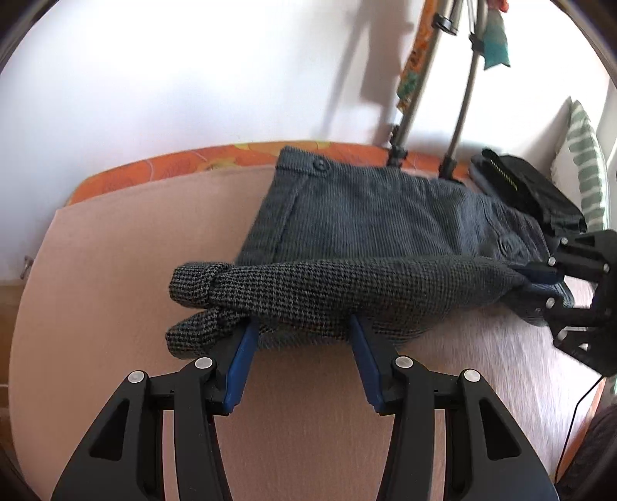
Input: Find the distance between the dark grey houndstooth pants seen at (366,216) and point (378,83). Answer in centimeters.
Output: 25.6
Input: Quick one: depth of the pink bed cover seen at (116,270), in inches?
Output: 7.0
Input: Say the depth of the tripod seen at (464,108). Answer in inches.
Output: 9.0
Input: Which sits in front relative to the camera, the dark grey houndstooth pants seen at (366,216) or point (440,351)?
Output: point (440,351)
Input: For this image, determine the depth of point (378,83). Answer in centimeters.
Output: 28.7
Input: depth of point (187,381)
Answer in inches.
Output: 2.5
